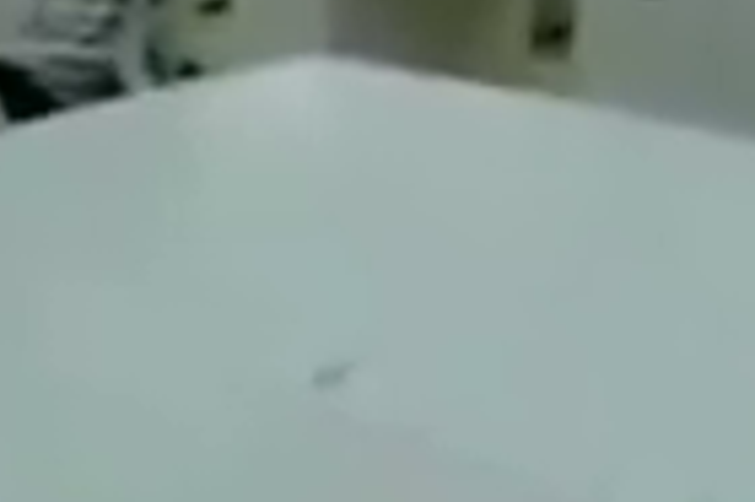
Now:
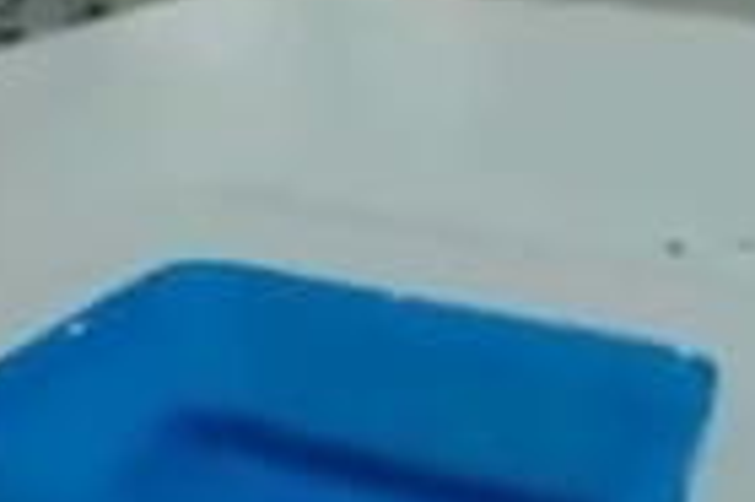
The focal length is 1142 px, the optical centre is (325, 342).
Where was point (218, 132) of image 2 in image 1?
[258, 282]
